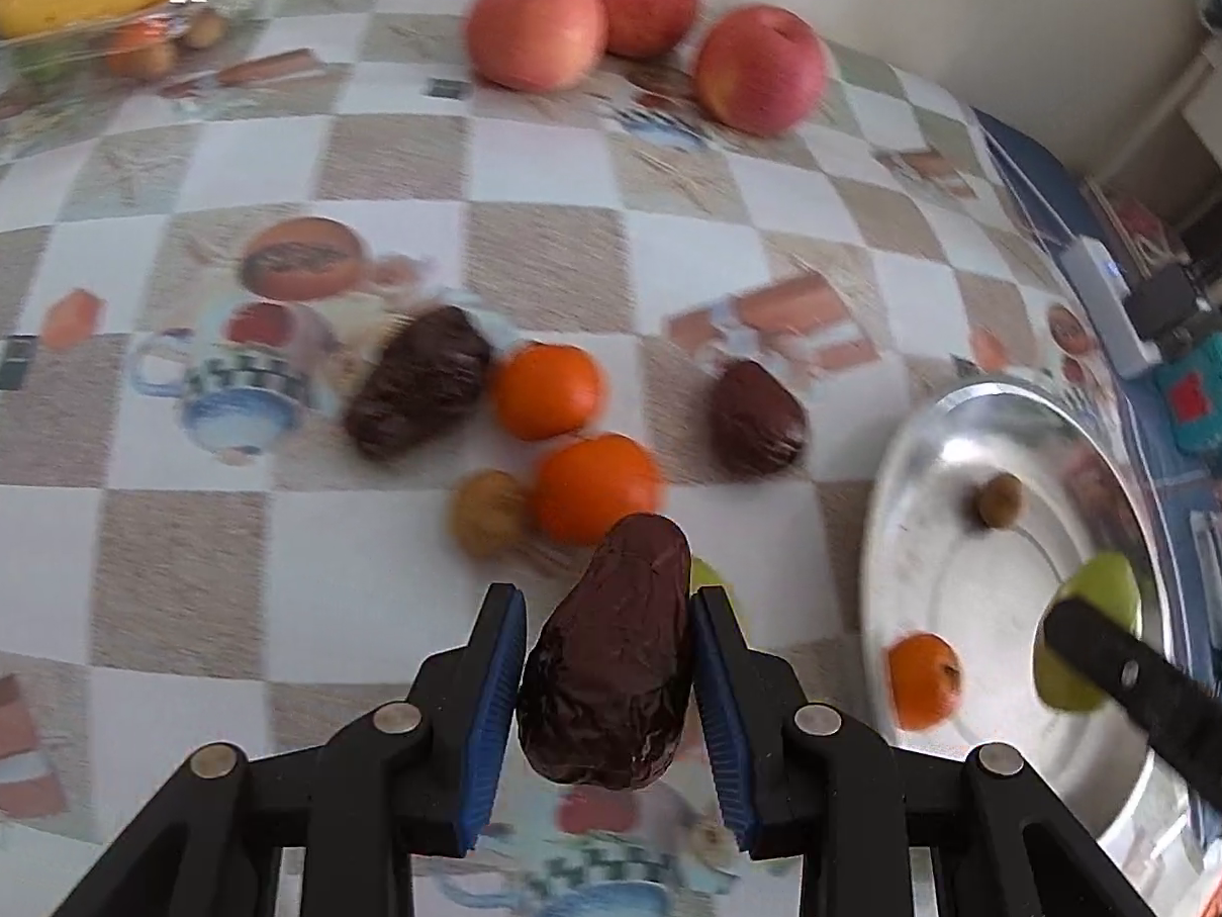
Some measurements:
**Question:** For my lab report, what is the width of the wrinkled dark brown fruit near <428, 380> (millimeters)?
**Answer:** approx. 33 mm

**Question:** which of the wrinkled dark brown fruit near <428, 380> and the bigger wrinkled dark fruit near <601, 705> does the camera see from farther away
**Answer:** the wrinkled dark brown fruit

